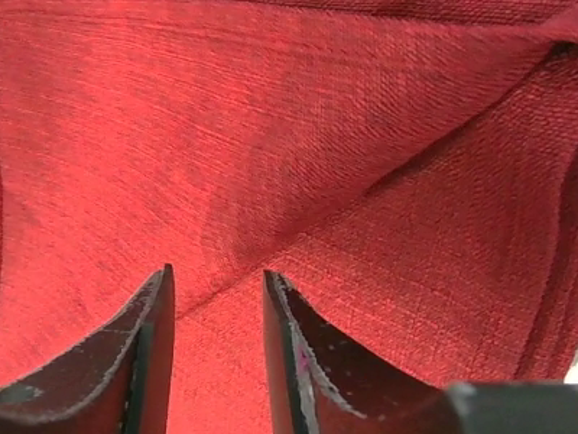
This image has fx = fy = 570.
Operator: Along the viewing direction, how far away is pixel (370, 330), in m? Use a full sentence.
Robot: Pixel (370, 330) has a depth from the camera of 0.167 meters.
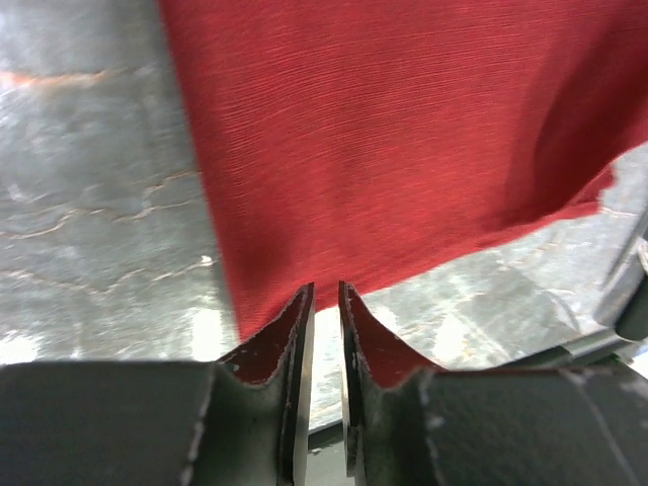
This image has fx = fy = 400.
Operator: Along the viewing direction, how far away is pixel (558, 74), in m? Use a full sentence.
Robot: Pixel (558, 74) has a depth from the camera of 0.190 meters.
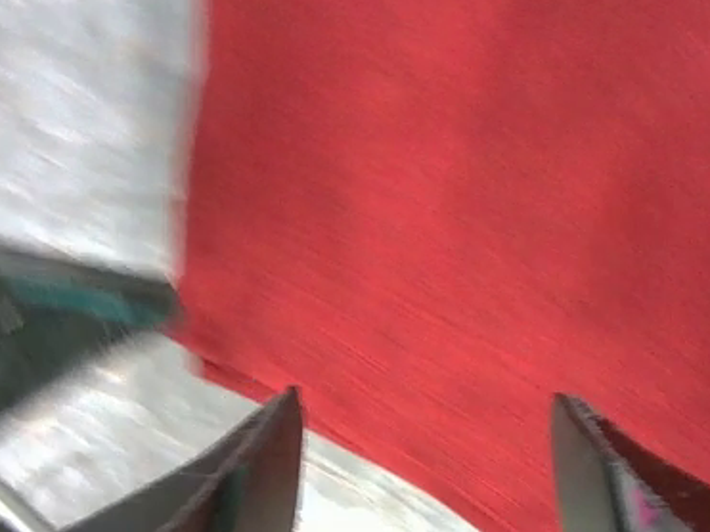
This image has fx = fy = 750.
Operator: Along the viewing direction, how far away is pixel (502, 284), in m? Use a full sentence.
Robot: Pixel (502, 284) has a depth from the camera of 0.214 meters.
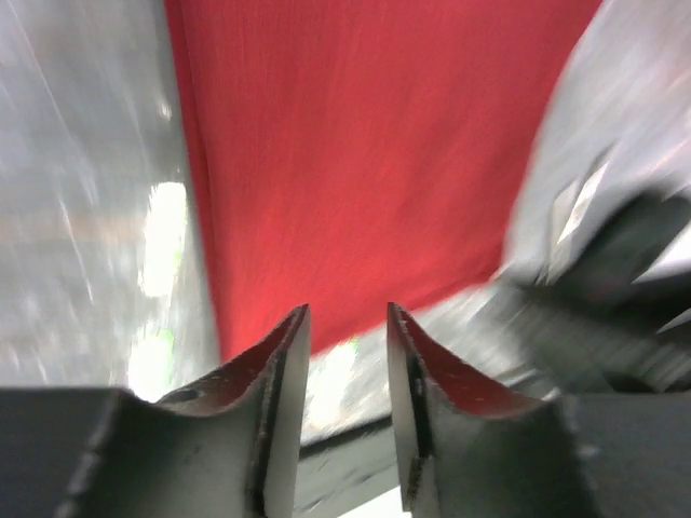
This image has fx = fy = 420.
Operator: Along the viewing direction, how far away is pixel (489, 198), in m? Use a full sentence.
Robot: Pixel (489, 198) has a depth from the camera of 0.319 meters.
